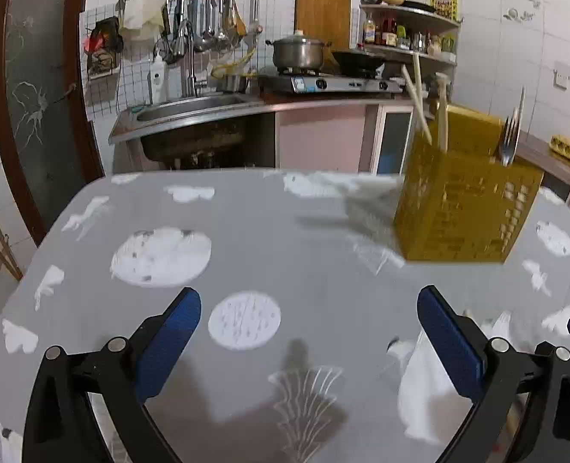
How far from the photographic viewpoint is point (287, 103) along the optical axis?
917 mm

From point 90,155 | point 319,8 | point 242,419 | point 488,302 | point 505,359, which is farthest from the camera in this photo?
point 319,8

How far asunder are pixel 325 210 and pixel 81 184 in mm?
1478

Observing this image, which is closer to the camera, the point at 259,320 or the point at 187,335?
the point at 187,335

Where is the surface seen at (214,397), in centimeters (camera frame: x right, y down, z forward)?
(-5.2, 11.8, 15.7)

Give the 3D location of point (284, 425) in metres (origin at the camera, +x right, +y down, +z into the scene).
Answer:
(-0.003, 0.130, 0.143)

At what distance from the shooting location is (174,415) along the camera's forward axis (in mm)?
141

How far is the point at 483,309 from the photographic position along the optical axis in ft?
0.667

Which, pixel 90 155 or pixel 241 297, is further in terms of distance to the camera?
pixel 90 155

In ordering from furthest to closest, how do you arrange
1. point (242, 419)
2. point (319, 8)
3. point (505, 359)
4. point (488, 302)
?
point (319, 8) > point (488, 302) > point (242, 419) > point (505, 359)

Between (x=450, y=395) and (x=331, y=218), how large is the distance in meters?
0.240

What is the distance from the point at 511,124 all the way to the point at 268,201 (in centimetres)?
33.9

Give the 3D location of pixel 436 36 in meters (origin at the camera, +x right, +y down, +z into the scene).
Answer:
(1.059, -1.393, 1.274)

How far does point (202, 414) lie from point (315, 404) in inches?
3.12

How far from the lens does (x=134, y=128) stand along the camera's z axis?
28.54 inches

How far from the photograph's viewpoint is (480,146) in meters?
0.245

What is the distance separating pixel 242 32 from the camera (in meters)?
1.076

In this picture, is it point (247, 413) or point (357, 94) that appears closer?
point (247, 413)

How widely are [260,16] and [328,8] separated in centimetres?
47.7

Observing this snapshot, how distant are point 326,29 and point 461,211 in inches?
65.24

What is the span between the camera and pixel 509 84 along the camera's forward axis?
3.456ft

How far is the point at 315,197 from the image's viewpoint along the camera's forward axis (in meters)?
0.358

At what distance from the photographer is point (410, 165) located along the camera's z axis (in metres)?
0.267
